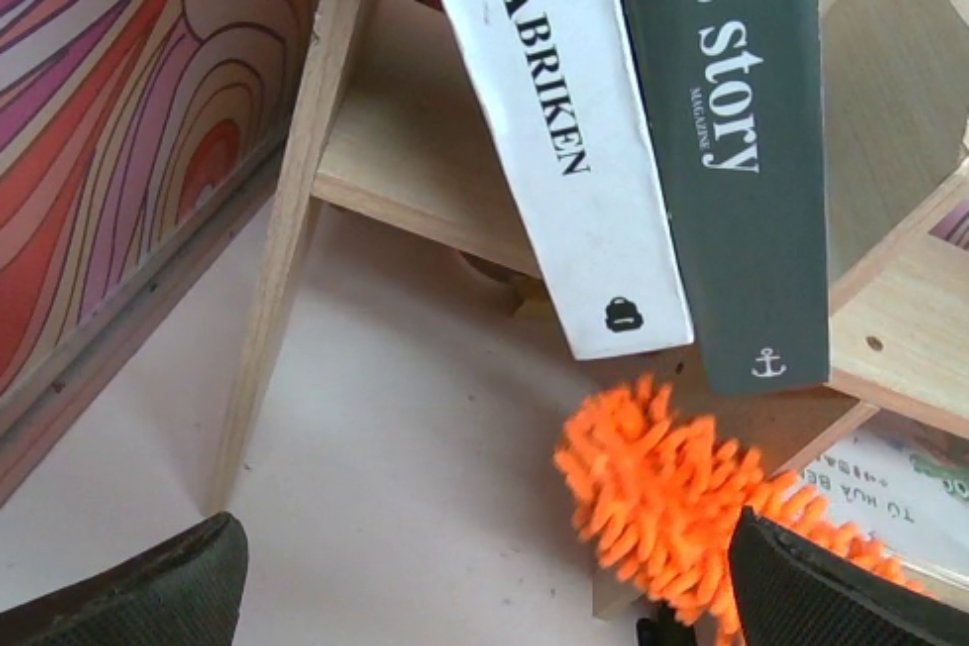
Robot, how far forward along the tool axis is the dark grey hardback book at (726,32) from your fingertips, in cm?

9.3

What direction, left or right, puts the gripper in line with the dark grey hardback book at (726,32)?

right

